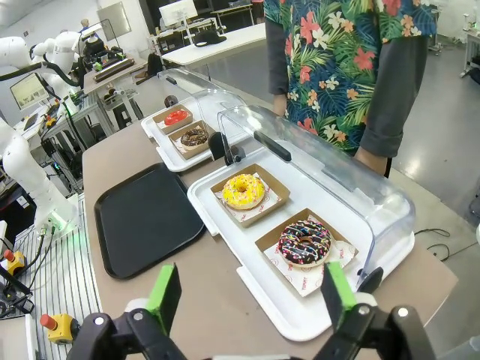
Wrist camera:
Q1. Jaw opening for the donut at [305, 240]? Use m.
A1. Around 0.086 m, I'd say.

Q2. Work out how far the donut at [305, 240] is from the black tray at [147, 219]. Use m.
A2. Roughly 0.386 m in a straight line.

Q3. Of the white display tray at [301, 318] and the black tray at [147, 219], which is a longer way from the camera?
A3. The black tray is farther.

